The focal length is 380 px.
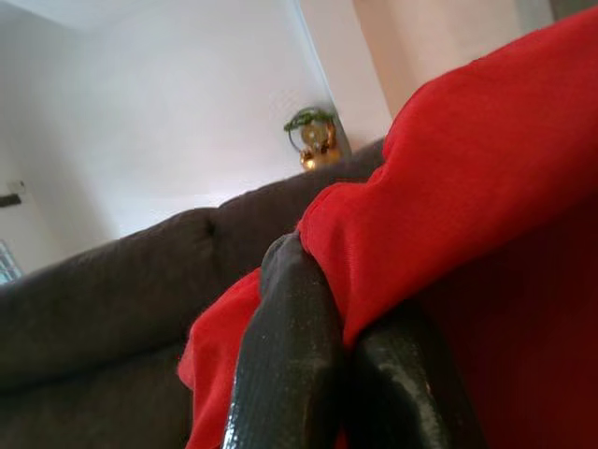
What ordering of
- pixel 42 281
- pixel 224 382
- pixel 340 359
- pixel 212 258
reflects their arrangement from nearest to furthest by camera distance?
pixel 340 359 < pixel 224 382 < pixel 212 258 < pixel 42 281

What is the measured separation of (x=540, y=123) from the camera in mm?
63

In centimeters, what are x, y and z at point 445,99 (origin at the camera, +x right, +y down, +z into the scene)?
(2.7, -2.3, 7.1)

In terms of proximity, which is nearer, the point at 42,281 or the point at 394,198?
the point at 394,198

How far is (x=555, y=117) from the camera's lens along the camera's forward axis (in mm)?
62

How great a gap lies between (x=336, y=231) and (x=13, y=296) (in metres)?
0.963

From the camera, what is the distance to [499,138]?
63 millimetres

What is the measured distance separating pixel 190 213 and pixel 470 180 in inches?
27.58

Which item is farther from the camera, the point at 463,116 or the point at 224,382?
the point at 224,382

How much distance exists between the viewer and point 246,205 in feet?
2.129

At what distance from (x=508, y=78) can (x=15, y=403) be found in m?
1.080

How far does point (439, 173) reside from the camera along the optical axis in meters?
0.063

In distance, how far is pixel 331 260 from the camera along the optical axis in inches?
2.55

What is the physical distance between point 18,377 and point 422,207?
39.79 inches

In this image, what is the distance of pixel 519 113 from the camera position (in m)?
0.065

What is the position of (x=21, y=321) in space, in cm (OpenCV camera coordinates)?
(-58.3, 20.9, 77.7)

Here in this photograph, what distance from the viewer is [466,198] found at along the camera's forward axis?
6.0 cm

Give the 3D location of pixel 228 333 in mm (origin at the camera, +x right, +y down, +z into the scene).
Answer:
(-20, 30, 101)

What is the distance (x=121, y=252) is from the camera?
725mm

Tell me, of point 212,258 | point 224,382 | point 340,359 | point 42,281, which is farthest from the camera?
point 42,281

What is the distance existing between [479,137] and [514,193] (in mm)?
11

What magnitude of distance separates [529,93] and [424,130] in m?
0.019

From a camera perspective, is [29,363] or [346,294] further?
[29,363]
